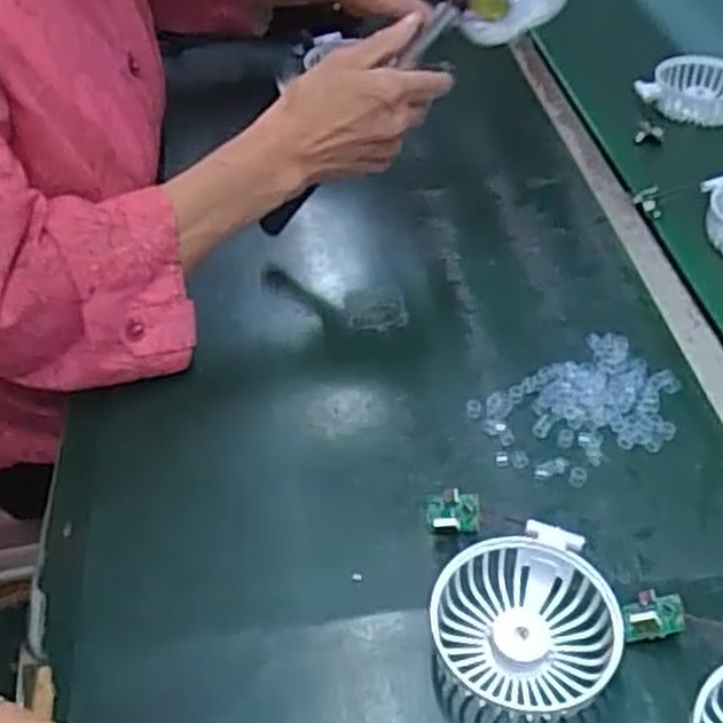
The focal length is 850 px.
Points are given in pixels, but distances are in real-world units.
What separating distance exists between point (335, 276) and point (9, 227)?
9.52 inches

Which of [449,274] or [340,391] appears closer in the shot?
[340,391]

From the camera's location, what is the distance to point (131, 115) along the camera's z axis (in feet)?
2.040

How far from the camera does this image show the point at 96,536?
0.486 m

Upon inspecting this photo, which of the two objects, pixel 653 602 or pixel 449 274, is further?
pixel 449 274

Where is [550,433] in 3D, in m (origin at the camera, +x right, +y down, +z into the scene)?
(0.117, 0.045, 0.522)

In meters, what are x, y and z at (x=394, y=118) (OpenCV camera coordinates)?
(0.022, -0.158, 0.556)

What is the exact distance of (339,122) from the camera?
55.5 cm

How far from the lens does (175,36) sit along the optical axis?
0.878 meters

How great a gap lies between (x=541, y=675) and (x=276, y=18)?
670 millimetres

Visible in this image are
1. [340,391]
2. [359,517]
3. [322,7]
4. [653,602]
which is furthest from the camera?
[322,7]

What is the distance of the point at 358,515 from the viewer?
49.1 centimetres

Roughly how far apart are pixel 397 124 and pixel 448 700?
0.354 meters

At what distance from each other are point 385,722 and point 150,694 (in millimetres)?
116

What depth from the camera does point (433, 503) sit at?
0.476 metres

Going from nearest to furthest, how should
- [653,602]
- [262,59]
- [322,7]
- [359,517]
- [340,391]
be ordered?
[653,602] → [359,517] → [340,391] → [322,7] → [262,59]

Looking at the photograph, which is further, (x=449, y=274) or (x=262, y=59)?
(x=262, y=59)

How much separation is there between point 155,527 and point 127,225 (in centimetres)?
18.2

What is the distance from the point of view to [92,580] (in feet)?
1.517

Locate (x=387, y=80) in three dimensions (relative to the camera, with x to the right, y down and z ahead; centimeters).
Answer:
(1.7, -18.3, 55.7)

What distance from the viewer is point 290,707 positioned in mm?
407

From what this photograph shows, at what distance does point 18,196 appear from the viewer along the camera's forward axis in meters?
0.500

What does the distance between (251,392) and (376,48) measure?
0.249 meters
